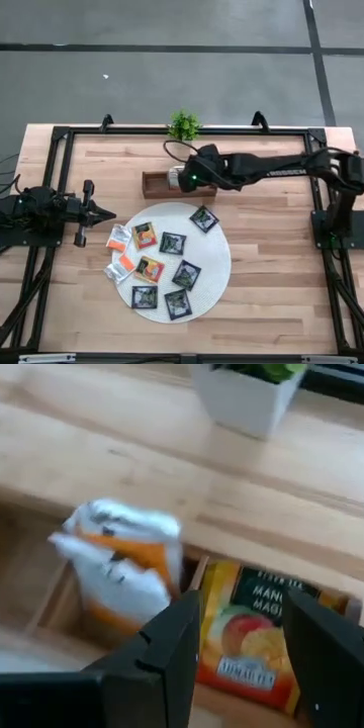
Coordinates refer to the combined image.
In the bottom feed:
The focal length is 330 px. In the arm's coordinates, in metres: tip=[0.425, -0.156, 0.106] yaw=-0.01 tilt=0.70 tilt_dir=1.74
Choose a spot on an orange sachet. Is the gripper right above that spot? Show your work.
Orange sachet: at (238, 642)
Spot straight below the gripper: (251, 622)
Gap right in the picture: about -0.007 m
Gap up in the picture: about -0.009 m
Picture right, in the arm's axes = (cos(yaw), sin(yaw)) = (cos(-0.01), sin(-0.01)) = (1.000, -0.010)
Picture up, in the arm's axes = (-sin(yaw), cos(yaw)) = (0.010, 1.000)
Move = gap right * picture right + gap up * picture up = -0.007 * (1.000, -0.010) + (-0.009) * (0.010, 1.000) = (-0.007, -0.009) m
Target = tip + move = (0.425, -0.156) + (-0.007, -0.009) = (0.418, -0.165) m
Distance to move = sqrt((-0.007)^2 + (-0.009)^2) = 0.011 m
Lined up (within 0.02 m)? 0.011 < 0.02, so yes
